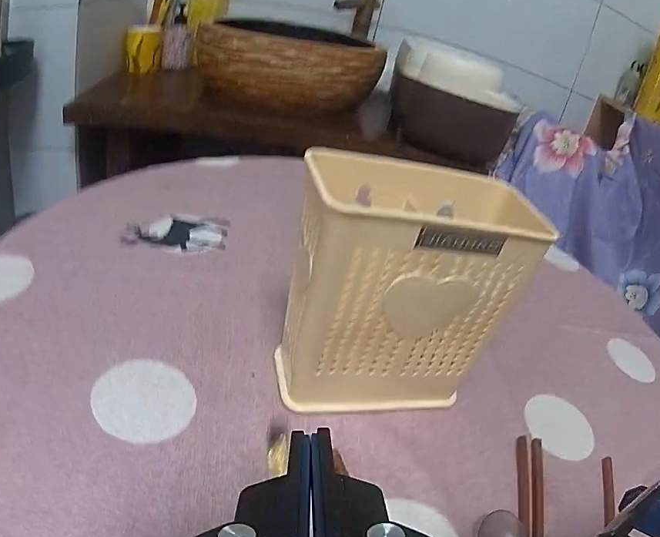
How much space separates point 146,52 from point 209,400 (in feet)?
3.070

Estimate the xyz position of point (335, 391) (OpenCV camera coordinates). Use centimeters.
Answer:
(0.4, 8.0, 30.2)

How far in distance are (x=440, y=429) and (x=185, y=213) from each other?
0.331m

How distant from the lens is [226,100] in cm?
84.8

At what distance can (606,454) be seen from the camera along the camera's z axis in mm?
325

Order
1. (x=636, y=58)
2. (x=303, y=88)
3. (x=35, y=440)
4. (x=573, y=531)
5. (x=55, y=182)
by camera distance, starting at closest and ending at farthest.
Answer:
(x=35, y=440), (x=573, y=531), (x=303, y=88), (x=55, y=182), (x=636, y=58)

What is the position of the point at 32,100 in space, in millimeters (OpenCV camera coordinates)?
(-580, -353, 765)

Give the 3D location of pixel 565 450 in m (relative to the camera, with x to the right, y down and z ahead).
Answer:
(0.189, 0.138, 0.321)

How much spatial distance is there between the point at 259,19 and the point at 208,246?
787mm

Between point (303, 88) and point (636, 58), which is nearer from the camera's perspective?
point (303, 88)

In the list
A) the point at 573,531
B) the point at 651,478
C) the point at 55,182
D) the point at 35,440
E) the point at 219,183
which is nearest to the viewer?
the point at 35,440

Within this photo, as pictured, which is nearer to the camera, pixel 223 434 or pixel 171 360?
pixel 223 434

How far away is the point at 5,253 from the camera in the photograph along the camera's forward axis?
36.7 centimetres

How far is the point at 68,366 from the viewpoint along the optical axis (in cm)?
28.7

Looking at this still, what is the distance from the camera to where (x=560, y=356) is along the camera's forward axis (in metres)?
0.420

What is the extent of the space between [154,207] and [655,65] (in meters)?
1.251

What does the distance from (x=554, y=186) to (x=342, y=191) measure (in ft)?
2.257

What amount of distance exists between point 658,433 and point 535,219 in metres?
0.279

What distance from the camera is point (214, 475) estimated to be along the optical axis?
0.250 m

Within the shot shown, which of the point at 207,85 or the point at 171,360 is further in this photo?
the point at 207,85

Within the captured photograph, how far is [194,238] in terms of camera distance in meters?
0.446

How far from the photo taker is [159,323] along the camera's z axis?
342mm

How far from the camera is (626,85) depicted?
1126 millimetres
